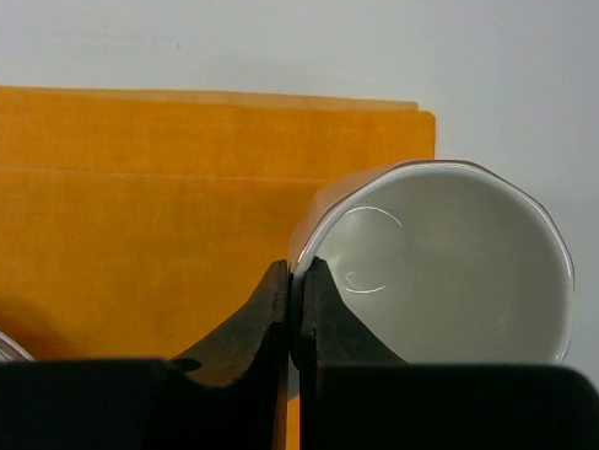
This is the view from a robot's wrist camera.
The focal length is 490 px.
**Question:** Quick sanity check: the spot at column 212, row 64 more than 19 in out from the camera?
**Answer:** no

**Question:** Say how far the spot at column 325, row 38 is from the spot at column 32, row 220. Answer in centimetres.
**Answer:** 21.2 cm

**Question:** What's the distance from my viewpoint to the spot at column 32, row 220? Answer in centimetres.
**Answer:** 28.9 cm

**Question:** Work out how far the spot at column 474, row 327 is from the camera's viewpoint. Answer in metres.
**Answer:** 0.179 m

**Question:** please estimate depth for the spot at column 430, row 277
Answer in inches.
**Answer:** 7.7 in

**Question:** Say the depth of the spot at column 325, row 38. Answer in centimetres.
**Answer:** 31.3 cm

